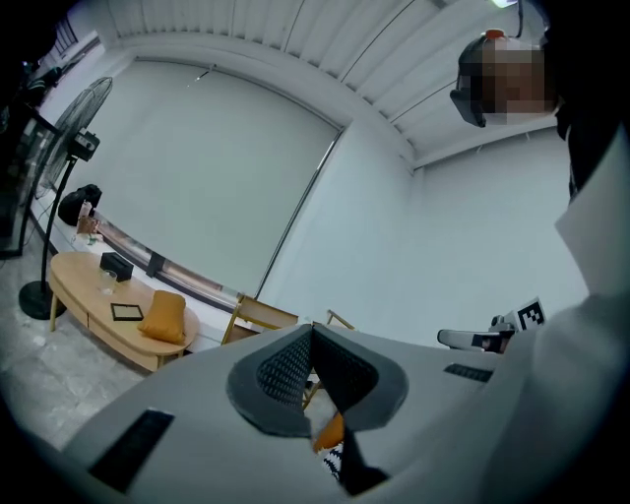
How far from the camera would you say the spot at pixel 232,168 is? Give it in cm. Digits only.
98.8
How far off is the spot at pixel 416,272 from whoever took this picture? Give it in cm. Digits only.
116.6
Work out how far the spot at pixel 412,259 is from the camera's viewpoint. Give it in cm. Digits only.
125.1
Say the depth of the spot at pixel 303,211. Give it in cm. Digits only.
108.5
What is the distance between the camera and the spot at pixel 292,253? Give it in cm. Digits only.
102.8
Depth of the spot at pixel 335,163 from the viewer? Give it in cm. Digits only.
113.1
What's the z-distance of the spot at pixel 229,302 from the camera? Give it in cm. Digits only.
114.2
